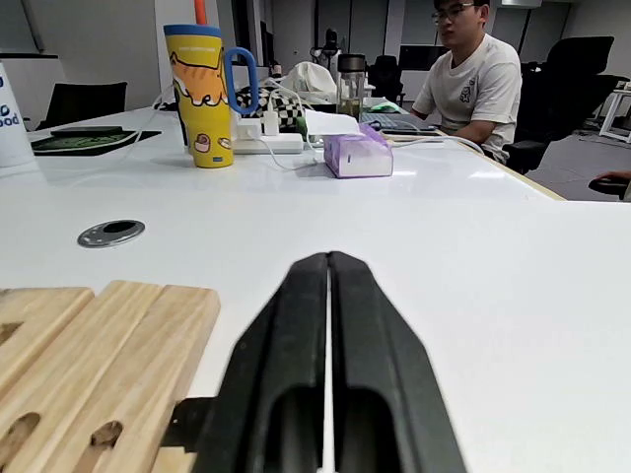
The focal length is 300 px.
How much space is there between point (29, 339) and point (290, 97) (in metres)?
0.74

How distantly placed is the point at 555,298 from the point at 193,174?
1.631ft

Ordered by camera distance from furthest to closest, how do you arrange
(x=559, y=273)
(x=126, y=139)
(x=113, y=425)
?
(x=126, y=139), (x=559, y=273), (x=113, y=425)

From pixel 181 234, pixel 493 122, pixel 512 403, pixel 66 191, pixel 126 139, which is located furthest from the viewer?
pixel 493 122

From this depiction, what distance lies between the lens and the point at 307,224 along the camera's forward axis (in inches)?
13.25

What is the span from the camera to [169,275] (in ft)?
0.80

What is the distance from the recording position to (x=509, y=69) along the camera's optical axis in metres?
1.10

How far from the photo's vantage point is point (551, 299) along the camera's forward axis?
225 mm

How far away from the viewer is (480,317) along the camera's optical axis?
0.680ft

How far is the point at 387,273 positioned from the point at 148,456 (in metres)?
0.19

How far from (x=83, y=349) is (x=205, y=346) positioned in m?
0.06

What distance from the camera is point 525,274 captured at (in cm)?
25.4

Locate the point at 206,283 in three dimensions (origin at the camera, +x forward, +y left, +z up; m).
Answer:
(0.236, 0.091, -0.026)

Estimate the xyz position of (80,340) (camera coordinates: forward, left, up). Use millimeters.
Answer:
(154, 124, -46)

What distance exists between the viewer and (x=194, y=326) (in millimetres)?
167

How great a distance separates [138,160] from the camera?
0.57 meters

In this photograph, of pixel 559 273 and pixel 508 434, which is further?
pixel 559 273

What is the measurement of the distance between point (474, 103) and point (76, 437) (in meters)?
1.48

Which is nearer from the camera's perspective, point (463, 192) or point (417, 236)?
point (417, 236)

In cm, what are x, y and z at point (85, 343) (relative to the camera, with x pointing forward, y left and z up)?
(15.3, 12.1, -4.7)

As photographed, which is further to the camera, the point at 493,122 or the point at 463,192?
the point at 493,122

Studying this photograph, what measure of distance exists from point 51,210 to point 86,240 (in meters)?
0.13

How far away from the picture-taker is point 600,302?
0.728 feet
